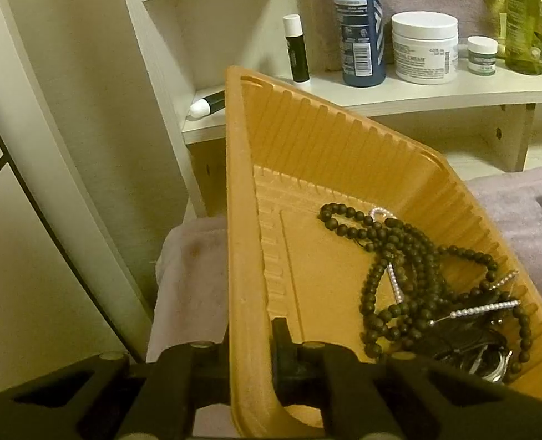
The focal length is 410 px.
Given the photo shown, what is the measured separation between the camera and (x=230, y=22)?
383 mm

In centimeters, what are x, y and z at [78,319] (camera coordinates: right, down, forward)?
(-27.7, 14.3, 53.6)

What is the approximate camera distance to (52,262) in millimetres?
493

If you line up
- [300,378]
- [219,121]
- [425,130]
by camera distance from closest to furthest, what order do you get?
[300,378]
[219,121]
[425,130]

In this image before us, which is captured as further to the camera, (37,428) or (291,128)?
(291,128)

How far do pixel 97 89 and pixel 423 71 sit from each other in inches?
13.69

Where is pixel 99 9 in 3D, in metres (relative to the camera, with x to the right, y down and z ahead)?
(-0.179, -0.224, 0.367)

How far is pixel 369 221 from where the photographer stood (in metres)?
0.32

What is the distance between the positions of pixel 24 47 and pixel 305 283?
399 mm

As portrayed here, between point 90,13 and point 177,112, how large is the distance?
0.17 metres

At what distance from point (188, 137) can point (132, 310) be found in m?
0.35

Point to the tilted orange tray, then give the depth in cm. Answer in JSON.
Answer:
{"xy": [329, 135], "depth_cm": 30.7}

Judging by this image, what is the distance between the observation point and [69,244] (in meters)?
0.51

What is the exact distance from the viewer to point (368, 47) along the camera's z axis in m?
0.34

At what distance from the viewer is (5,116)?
15.49 inches

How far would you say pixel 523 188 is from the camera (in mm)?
405

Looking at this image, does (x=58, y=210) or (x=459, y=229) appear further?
(x=58, y=210)

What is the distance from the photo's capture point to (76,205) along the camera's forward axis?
47.8cm
